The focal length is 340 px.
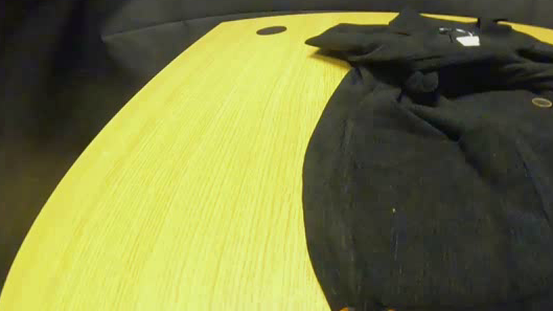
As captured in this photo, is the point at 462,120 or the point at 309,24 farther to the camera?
the point at 309,24

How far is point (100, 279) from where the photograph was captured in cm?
17.1

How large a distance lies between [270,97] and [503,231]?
0.806 feet

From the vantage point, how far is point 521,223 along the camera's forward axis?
13.7 cm

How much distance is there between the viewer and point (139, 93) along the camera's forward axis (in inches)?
15.39

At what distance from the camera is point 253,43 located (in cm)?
49.4

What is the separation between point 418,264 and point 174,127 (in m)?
0.247

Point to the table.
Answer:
(175, 219)

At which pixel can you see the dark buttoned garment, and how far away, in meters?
(499, 219), 0.146 meters

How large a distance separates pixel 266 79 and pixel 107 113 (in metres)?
0.675

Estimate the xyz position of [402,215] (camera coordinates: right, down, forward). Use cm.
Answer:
(6.8, 3.7, 16.7)

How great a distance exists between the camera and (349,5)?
731 millimetres

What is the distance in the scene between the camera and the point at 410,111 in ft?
0.780

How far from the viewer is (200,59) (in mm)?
464

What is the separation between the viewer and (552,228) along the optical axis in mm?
127

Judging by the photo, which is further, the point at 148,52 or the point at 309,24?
the point at 148,52

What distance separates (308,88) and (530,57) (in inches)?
9.70

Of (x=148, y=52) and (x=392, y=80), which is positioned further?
(x=148, y=52)

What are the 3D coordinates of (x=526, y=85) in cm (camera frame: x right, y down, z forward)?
(23.7, -8.6, 25.0)
